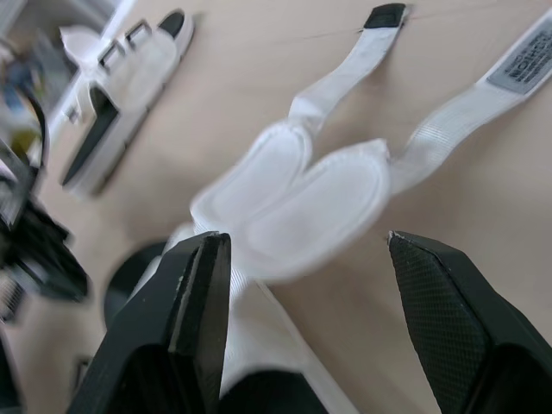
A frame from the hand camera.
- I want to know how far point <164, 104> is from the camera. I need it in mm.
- 404 millimetres.
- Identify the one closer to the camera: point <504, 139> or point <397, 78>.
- Point <504, 139>.
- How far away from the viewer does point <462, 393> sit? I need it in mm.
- 64 millimetres.
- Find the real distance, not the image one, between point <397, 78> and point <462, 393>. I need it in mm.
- 178 millimetres.
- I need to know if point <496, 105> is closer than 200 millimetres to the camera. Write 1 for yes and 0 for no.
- 1
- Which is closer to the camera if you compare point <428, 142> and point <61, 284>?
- Point <428, 142>.
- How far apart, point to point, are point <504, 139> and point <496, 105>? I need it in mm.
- 20 millimetres.
